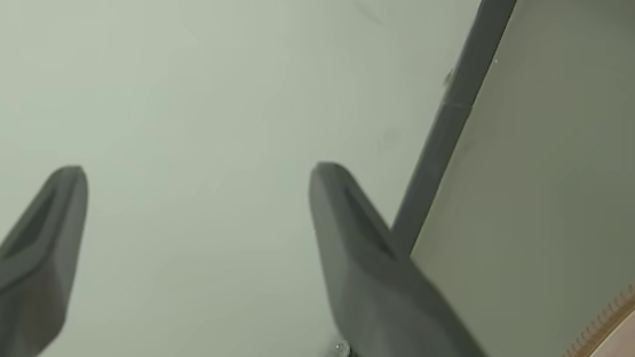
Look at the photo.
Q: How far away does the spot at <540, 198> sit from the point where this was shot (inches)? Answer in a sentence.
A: In this image, the depth of the spot at <540, 198> is roughly 31.1 in.
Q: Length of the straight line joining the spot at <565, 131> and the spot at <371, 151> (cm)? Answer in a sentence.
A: The vector from the spot at <565, 131> to the spot at <371, 151> has a length of 27.0 cm.
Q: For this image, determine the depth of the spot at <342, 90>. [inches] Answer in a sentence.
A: In camera coordinates, the spot at <342, 90> has a depth of 34.2 in.
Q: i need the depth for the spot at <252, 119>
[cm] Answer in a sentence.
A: The z-distance from the camera to the spot at <252, 119> is 85.1 cm.
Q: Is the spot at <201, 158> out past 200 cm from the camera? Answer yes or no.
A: no
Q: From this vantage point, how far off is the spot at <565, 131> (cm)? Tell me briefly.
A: The spot at <565, 131> sits 76.3 cm from the camera.
